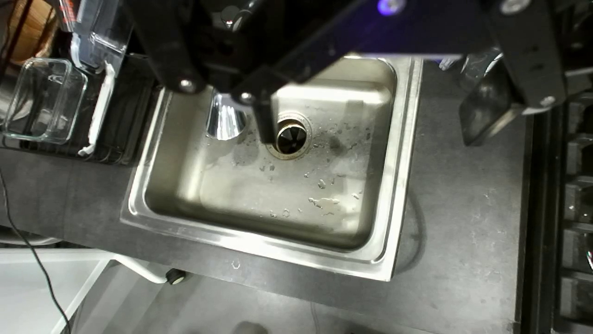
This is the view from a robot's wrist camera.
Pixel x=301, y=98 — depth? Use a full sentence. The camera sees pixel x=301, y=98 at a depth of 17.6 inches.
How much distance lies between pixel x=315, y=227 and pixel x=317, y=140, point to point? Use a full sentence. The vector from pixel x=315, y=227 to pixel x=317, y=140 has a length of 4.3 inches.
Say the depth of pixel x=317, y=140. Use a full sentence. From where the picture was taken, pixel x=317, y=140 is about 17.2 inches away.
